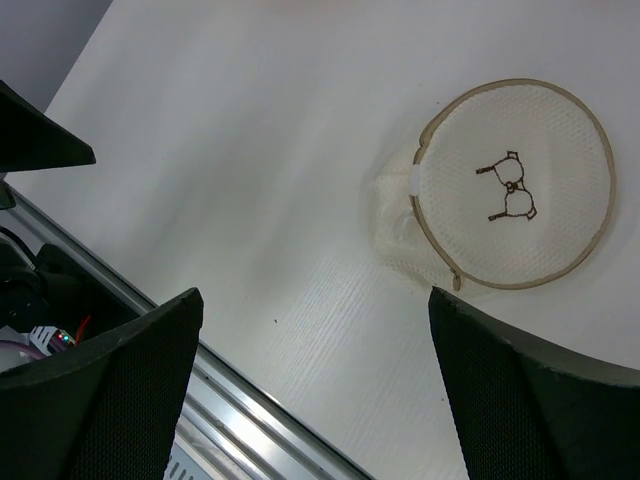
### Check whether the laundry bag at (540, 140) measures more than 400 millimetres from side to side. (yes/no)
No.

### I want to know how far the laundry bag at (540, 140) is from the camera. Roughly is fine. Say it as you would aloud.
Three hundred four millimetres.

